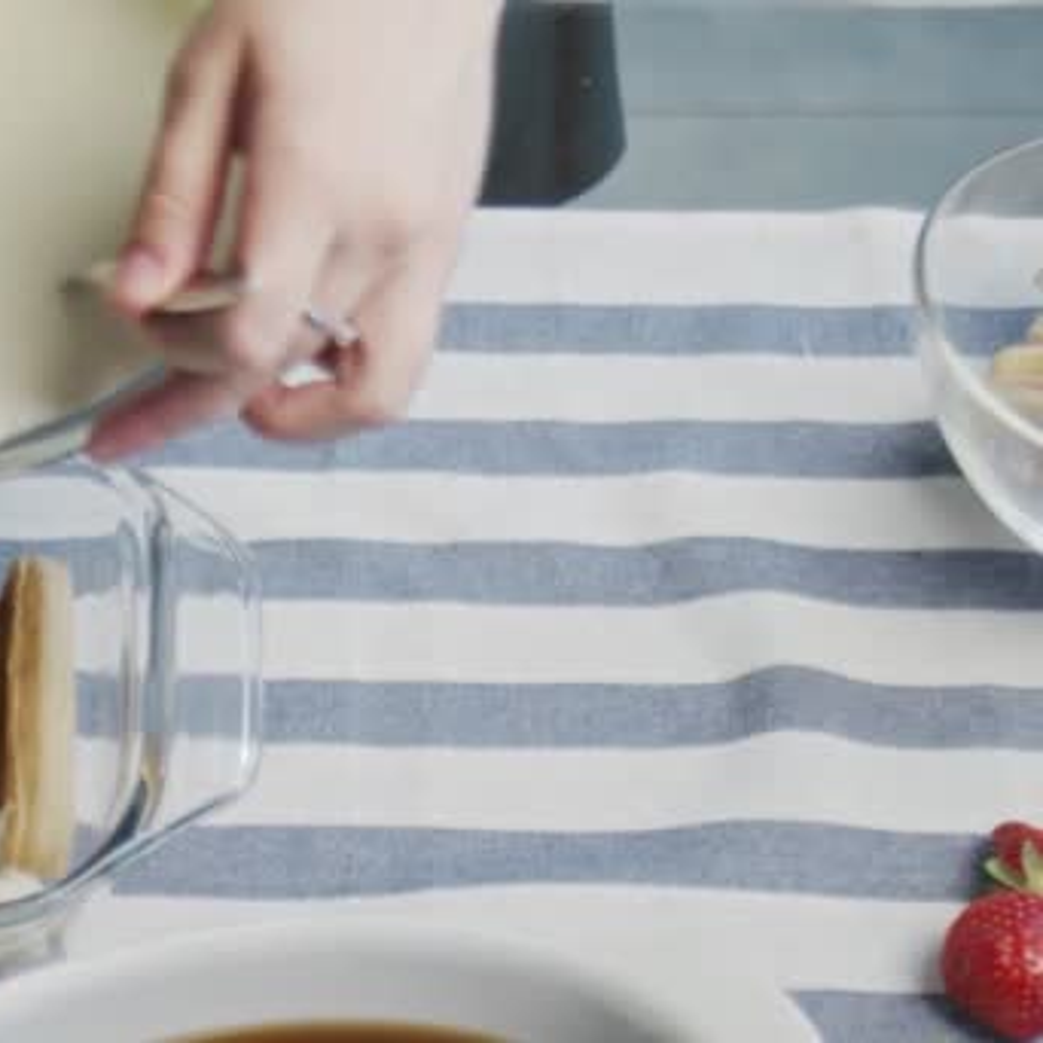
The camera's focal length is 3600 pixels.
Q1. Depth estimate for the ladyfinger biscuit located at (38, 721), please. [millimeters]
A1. 1099mm

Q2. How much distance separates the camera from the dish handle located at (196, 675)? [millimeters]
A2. 1125mm

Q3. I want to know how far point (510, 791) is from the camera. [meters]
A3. 1.141m

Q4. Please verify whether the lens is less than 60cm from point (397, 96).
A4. No

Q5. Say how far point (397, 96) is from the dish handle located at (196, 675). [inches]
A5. 9.7in

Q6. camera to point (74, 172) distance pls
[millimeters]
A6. 994mm

